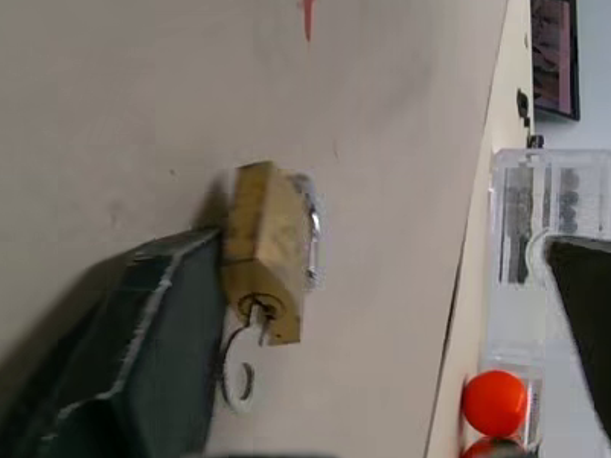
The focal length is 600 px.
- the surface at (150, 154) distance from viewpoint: 9.7 cm.
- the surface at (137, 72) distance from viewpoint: 9.3 cm.
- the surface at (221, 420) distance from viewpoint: 11.1 cm.
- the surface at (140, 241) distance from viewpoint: 9.7 cm.
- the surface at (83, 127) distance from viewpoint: 8.5 cm.
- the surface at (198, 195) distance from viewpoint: 10.9 cm.
